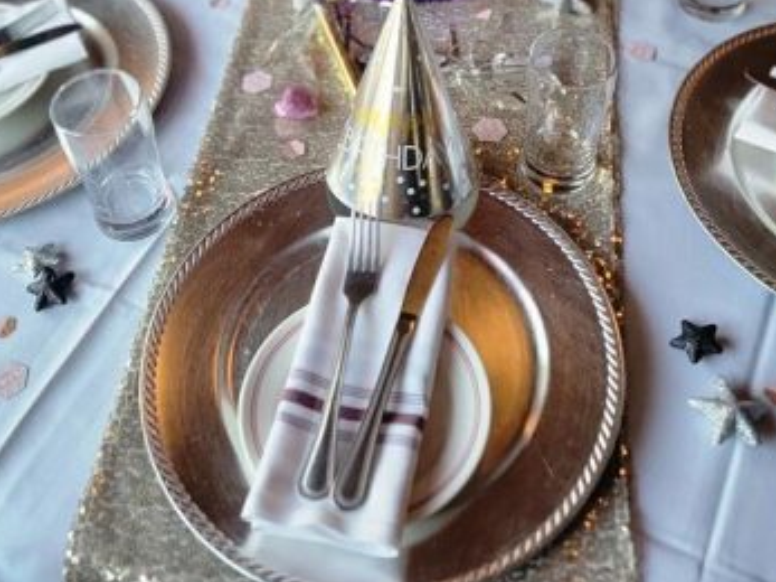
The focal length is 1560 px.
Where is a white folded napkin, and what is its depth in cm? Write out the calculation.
Pixel: (358, 381)
Opposite edges: (318, 538), (394, 224)
Size in pixels = √((394 − 318)² + (538 − 224)²) = 323 px
Actual size ≈ 20.9 cm
Depth = focal length × actual size / size in pixels = 1560 × 20.9 / 323 = 100.9 cm
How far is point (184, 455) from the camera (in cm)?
102.9
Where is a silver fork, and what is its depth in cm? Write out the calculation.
Pixel: (332, 401)
Opposite edges: (311, 498), (372, 216)
Size in pixels = √((372 − 311)² + (498 − 216)²) = 289 px
Actual size ≈ 20.1 cm
Depth = focal length × actual size / size in pixels = 1560 × 20.1 / 289 = 108.5 cm
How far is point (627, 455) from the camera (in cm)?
104.0
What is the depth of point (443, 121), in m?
1.12
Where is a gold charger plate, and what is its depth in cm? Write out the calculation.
Pixel: (510, 339)
Opposite edges: (144, 383), (622, 406)
Size in pixels = √((622 − 144)² + (406 − 383)²) = 479 px
Actual size ≈ 32.7 cm
Depth = focal length × actual size / size in pixels = 1560 × 32.7 / 479 = 106.5 cm
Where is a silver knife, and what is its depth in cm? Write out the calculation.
Pixel: (392, 365)
Opposite edges: (343, 509), (446, 216)
Size in pixels = √((446 − 343)² + (509 − 216)²) = 311 px
Actual size ≈ 20.7 cm
Depth = focal length × actual size / size in pixels = 1560 × 20.7 / 311 = 103.8 cm
